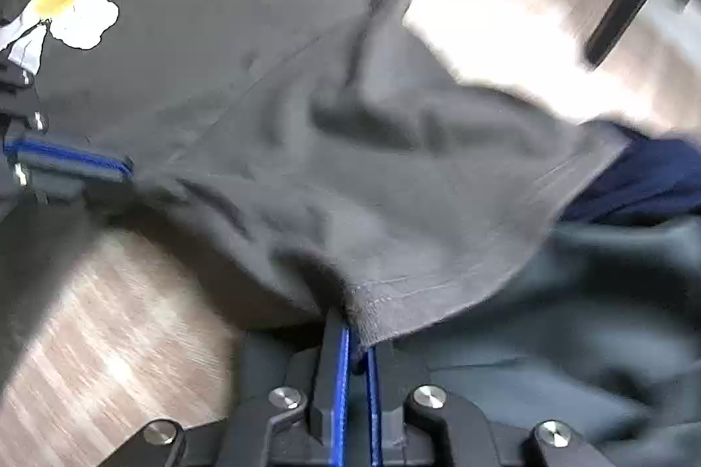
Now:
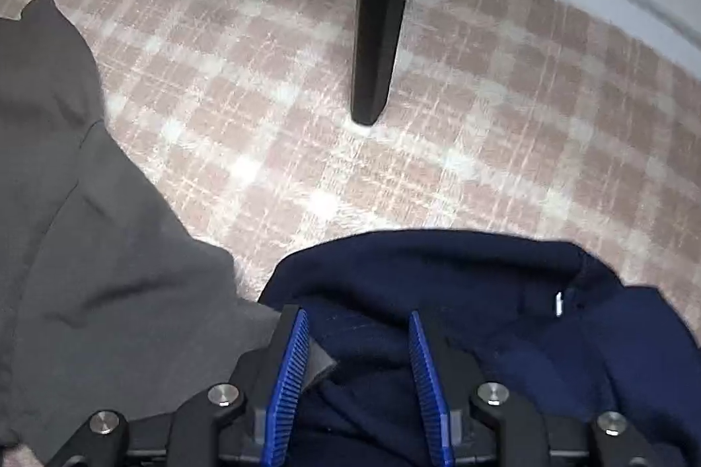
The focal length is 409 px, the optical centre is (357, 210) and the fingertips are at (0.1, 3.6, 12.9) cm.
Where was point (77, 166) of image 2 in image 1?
[366, 9]
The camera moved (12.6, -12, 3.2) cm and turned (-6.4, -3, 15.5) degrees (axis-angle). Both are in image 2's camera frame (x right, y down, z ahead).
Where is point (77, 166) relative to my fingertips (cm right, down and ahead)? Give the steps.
Match in image 1: (366, 9)
Lens distortion: too large to triangulate
Estimated depth ≈ 17.5 cm
Right of the camera ≈ -14.5 cm
Down from the camera ≈ -2.3 cm
From the fingertips = (right, down, depth) - fingertips = (-14.5, -2.3, 17.5) - (0.1, 3.6, 12.9) = (-14.6, -5.9, 4.6) cm
Between the fingers? no
